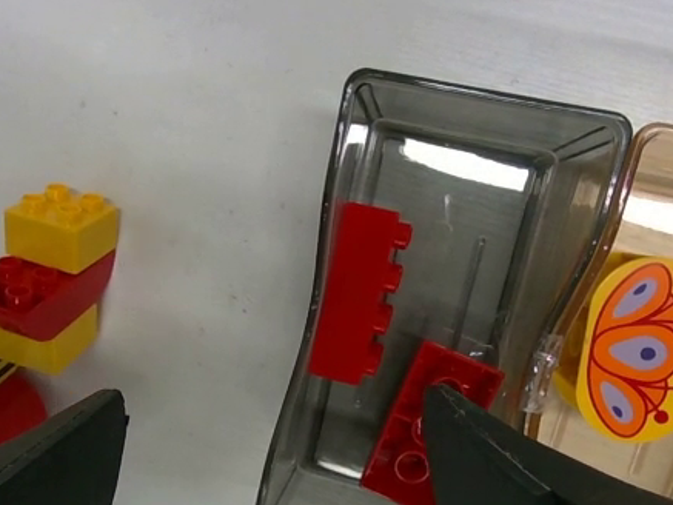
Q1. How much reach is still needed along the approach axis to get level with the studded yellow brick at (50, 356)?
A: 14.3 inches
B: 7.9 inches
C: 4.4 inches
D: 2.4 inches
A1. D

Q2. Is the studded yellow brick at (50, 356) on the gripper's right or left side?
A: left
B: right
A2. A

